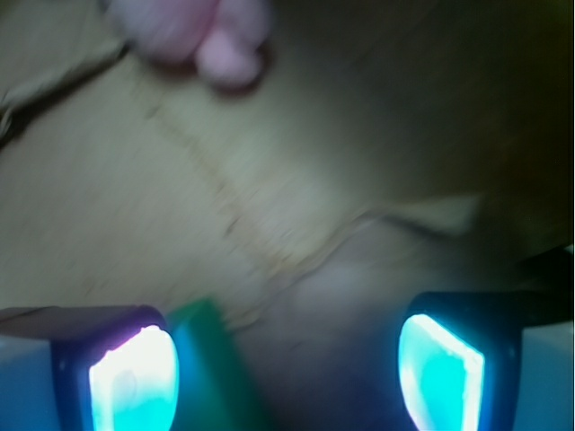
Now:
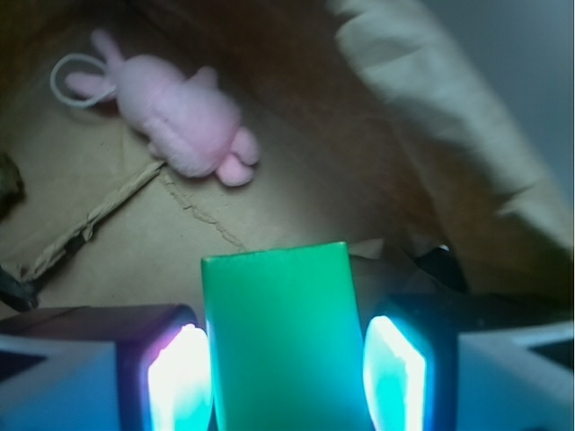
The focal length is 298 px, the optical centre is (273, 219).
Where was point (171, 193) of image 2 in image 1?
[131, 91]
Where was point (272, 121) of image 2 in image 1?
[306, 3]
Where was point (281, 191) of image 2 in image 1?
[302, 112]
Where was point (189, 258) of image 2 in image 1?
[138, 190]
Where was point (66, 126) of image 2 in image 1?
out of view
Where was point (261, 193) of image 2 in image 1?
[271, 108]
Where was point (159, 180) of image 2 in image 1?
[118, 72]
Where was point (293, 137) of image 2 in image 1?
[335, 28]
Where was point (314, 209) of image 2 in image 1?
[351, 149]
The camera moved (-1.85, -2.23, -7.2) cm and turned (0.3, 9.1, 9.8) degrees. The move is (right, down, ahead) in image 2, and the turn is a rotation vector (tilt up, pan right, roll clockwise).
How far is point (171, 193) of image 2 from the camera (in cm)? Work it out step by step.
In image 1: (131, 91)
Lens distortion: small
With the camera's turn undone = (131, 91) rotated by (-0.3, -9.1, -9.8) degrees = (46, 113)
Disparity in x = 46 − 171 = -125 px
Pixels from centre = 46 − 273 = -227 px
Depth = (focal length × move right − pixels from centre × move ahead) / disparity = (298 × (-1.85) − (-227) × (-7.2)) / (-125) = (-551.3 − 1634.4) / (-125) = -2185.7 / (-125) = 17.5 cm
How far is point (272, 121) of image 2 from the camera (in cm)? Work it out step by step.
In image 1: (306, 3)
Lens distortion: too large to triangulate
Depth ≈ 18.1 cm
